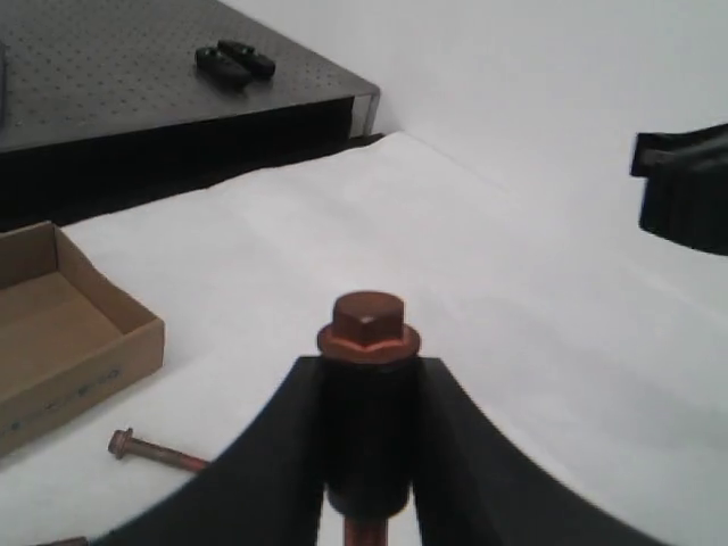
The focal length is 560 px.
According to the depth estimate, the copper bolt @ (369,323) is 4.1 in from the camera.
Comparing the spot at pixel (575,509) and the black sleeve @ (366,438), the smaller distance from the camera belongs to the spot at pixel (575,509).
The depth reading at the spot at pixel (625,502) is 17.0 in.
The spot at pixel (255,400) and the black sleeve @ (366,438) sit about 13.1 in from each other.
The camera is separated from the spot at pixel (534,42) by 26.0 in.
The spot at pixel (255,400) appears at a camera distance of 16.4 in.
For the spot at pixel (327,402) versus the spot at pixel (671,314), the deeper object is the spot at pixel (671,314).
